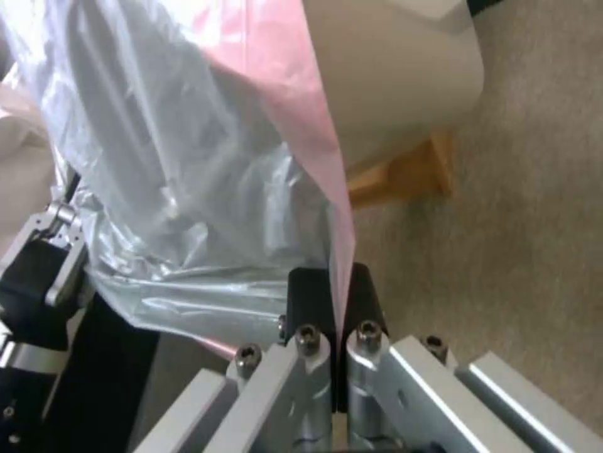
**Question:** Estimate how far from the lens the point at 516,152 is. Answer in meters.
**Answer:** Maybe 0.495 m.

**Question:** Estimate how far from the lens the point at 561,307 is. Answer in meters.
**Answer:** Maybe 0.391 m.

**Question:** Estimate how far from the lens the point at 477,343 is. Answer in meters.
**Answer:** Maybe 0.436 m.

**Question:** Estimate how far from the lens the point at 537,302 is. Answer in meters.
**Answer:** Maybe 0.408 m.

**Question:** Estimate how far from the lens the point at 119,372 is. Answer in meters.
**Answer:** Maybe 0.490 m.

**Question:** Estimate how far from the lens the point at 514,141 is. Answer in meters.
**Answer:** Maybe 0.502 m.

